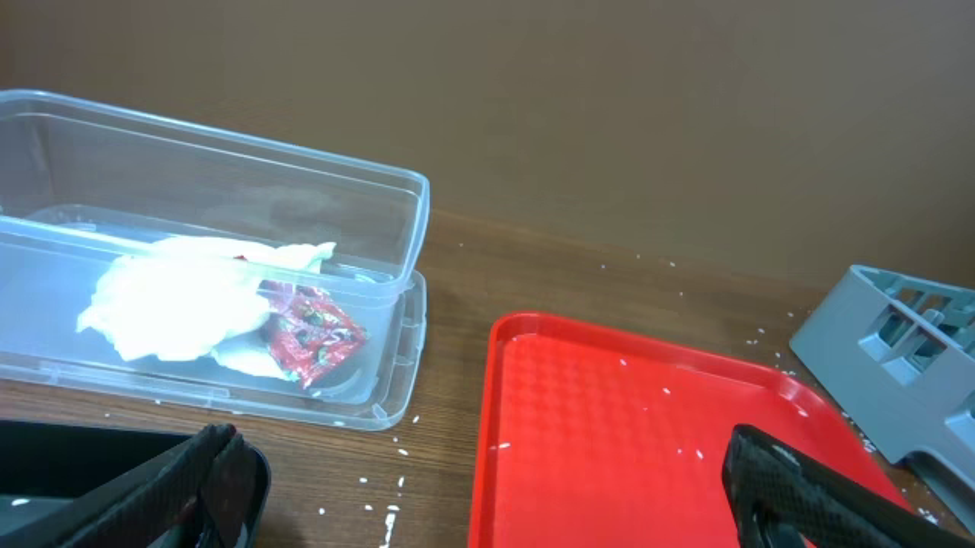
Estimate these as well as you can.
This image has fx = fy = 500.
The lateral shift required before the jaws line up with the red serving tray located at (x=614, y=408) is 3.7 inches to the right.
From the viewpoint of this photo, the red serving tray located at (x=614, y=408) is 14.5 inches away.
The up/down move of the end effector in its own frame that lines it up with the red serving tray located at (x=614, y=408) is 7.1 inches down.
